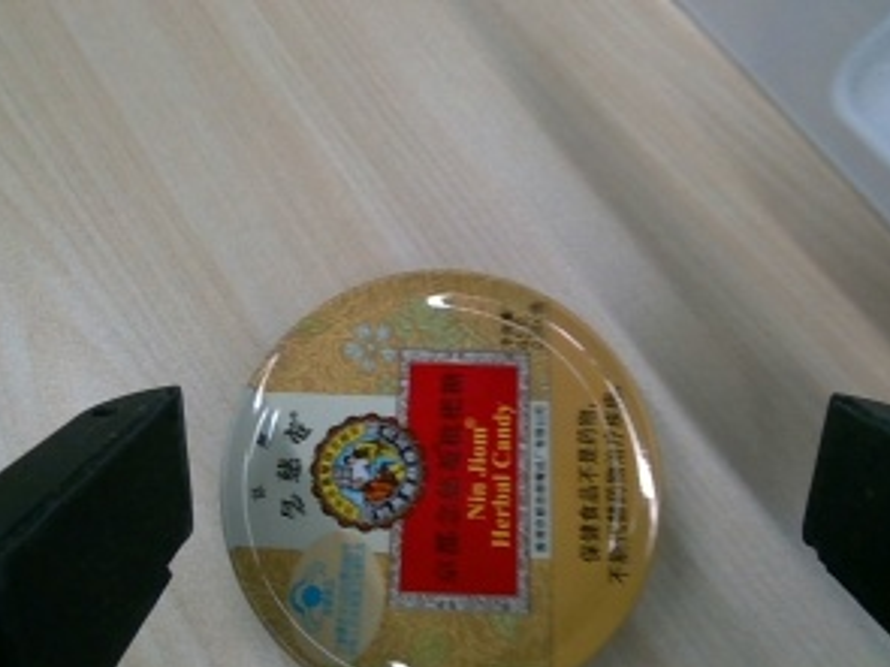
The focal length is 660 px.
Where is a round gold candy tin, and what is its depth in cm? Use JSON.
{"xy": [441, 487], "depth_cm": 10.3}
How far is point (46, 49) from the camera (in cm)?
15.5
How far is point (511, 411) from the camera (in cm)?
10.6
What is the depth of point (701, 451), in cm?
12.7
